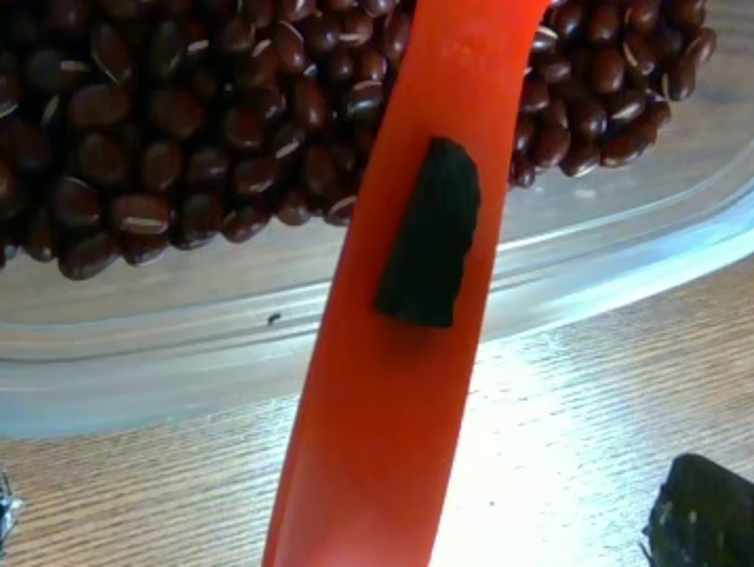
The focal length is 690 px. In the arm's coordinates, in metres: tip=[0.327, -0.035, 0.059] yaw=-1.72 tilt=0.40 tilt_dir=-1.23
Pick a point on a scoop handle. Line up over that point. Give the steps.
Scoop handle: at (388, 380)
Spot straight below the gripper: (245, 332)
Gap right in the image ≈ -0.003 m
Gap up in the image ≈ 0.025 m (measured parallel to the ground, though from here the point appears below the landing spot)
Image right, in the arm's axes = (cos(yaw), sin(yaw)) = (cos(-1.72), sin(-1.72)) = (-0.149, -0.989)
Image up, in the arm's axes = (-sin(yaw), cos(yaw)) = (0.989, -0.149)
Move = gap right × image right + gap up × image up = -0.003 × (-0.149, -0.989) + 0.025 × (0.989, -0.149) = (0.025, -0.001) m
New position = tip + move = (0.327, -0.035) + (0.025, -0.001) = (0.352, -0.036) m
Distance to move = √(0.025² + (-0.001)²) = 0.025 m
Lined up before moving (within 0.02 m)? 0.025 ≥ 0.02, so no
